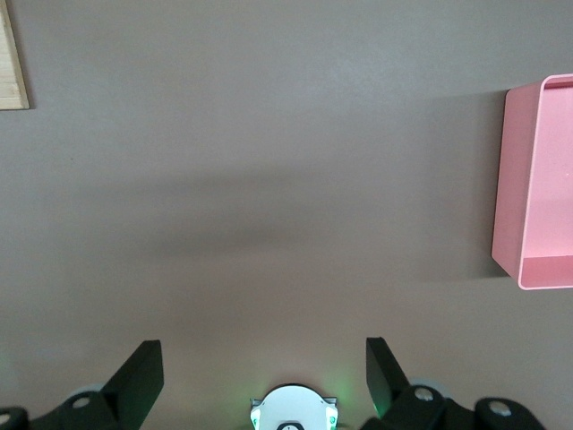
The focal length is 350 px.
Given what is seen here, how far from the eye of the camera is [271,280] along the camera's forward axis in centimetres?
67.3

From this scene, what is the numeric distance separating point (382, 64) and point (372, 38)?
0.145 feet

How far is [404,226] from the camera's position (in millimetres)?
632

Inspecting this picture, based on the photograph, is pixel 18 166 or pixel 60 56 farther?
pixel 18 166

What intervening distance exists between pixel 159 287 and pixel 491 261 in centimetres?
63.9

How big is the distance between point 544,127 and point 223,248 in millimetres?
593

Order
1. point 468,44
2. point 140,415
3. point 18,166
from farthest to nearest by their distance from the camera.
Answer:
point 18,166
point 468,44
point 140,415

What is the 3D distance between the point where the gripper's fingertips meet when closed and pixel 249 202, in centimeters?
48.1

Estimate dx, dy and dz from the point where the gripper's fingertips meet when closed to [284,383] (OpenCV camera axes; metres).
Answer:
(0.001, 0.299, 0.575)

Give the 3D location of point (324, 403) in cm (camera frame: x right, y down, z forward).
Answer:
(7.6, 39.6, 72.9)

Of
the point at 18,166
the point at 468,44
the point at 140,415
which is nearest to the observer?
the point at 140,415

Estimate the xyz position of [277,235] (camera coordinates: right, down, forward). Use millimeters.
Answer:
(-20, 35, 648)

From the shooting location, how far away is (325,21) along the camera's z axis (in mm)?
546

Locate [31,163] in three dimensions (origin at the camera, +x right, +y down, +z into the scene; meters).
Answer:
(-0.473, -0.097, 0.631)

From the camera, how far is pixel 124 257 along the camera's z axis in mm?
675

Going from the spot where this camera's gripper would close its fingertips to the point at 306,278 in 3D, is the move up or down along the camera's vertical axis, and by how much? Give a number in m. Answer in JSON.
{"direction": "down", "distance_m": 0.059}

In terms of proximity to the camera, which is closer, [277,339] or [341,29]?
[341,29]

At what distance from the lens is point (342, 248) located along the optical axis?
0.649 meters

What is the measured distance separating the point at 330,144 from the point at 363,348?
0.415 meters

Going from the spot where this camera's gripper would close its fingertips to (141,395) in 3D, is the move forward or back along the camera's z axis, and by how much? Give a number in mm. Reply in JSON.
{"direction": "back", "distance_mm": 37}

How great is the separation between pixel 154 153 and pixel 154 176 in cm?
4.2

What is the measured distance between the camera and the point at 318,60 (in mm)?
563

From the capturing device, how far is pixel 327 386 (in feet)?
2.413

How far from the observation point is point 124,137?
24.07 inches

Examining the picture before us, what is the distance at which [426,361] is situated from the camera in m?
0.707

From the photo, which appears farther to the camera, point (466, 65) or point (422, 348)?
point (422, 348)

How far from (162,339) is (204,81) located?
0.521 metres
